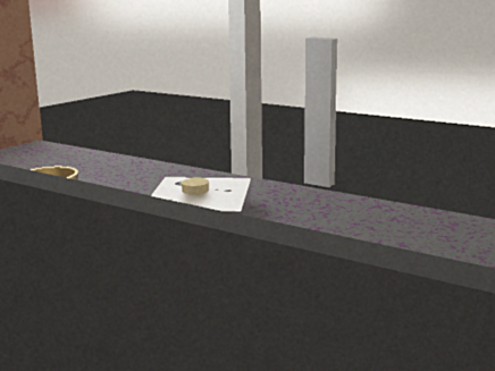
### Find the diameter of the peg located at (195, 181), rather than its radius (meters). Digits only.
0.053

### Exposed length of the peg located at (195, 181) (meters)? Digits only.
0.017

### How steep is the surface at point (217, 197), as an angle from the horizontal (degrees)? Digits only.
0

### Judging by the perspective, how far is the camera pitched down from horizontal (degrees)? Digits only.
18

